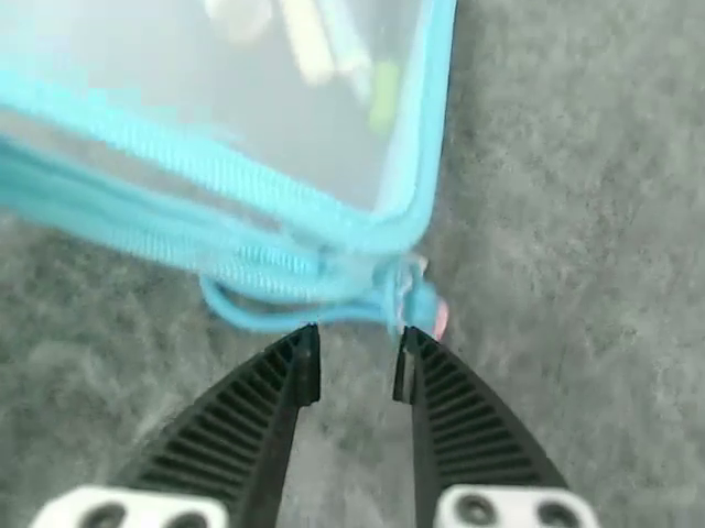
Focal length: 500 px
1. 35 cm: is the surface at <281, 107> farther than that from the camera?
no
